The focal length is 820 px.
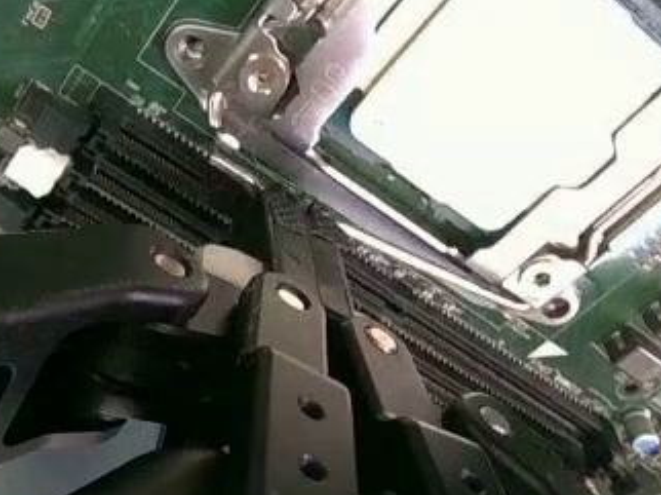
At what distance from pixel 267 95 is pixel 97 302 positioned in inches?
2.43

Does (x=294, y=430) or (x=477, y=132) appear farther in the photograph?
(x=477, y=132)

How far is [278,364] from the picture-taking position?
0.10 m

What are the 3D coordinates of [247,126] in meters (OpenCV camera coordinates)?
(-0.015, -0.022, 0.150)

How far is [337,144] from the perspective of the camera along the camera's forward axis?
15.5 centimetres

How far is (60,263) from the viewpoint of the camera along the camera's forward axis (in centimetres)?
9.5

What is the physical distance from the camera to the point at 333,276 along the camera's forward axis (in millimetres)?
140

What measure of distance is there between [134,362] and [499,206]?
3.19 inches

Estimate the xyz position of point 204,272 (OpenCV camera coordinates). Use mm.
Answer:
(-19, 4, 122)

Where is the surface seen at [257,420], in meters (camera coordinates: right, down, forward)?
(-0.008, 0.018, 0.085)

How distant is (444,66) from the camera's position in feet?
0.46

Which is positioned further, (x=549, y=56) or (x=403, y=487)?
(x=549, y=56)

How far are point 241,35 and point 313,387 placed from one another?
2.76 inches

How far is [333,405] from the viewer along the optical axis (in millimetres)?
96

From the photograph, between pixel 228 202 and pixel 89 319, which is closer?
pixel 89 319

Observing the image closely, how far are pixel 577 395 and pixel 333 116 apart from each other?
93mm

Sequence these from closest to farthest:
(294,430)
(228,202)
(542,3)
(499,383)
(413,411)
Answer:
1. (294,430)
2. (413,411)
3. (542,3)
4. (228,202)
5. (499,383)

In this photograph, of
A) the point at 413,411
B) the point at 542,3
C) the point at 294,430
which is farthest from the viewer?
the point at 542,3

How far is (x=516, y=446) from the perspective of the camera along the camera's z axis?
11.6 centimetres

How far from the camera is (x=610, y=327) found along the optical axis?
0.604 ft

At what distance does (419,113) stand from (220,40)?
0.04m

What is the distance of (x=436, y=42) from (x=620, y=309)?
3.03 inches

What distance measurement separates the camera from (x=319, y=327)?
11.8 cm
